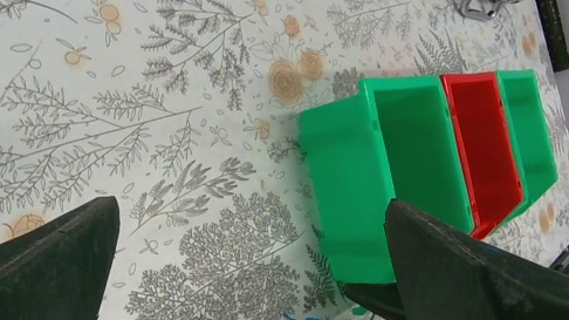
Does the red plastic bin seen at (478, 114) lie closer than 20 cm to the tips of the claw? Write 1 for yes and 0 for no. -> 0
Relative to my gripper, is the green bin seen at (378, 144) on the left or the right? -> Right.
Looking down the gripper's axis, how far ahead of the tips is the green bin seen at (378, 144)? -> Around 137 mm.
